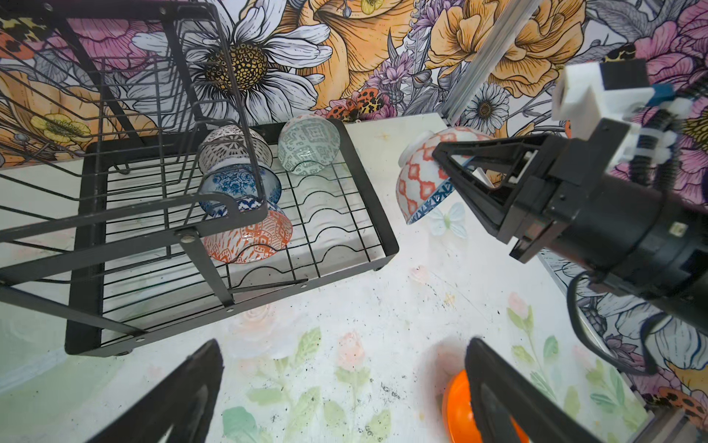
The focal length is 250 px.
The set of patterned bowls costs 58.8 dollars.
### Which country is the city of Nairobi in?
Nairobi is in Kenya.

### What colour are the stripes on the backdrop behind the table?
No stripes; it has a floral pattern.

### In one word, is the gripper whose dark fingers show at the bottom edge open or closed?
Open

### How far does the grey-green bowl @ (308, 146) lie from the point of view of this shot? Report lengths in cm.
50.1 cm

### Work out how far the orange-white bowl @ (249, 237) is from the camera's viewpoint. Report lengths in cm.
39.6 cm

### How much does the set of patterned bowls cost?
58.8 dollars

### depth from camera for the dish rack @ (384, 222)
Report lengths in cm.
41.5 cm

### How far away from the viewer does the blue-speckled bowl @ (239, 185) sit? Report lengths in cm.
35.2 cm

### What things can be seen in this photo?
Patterned bowls, wire rack, robot arm, table, backdrop, orange object

